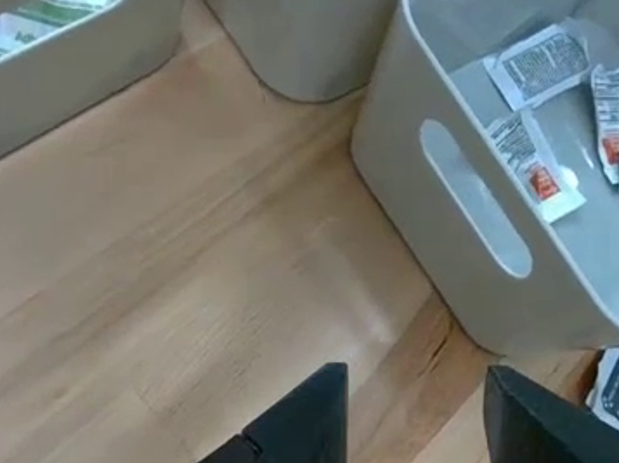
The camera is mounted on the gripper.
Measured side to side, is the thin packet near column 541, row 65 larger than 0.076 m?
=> no
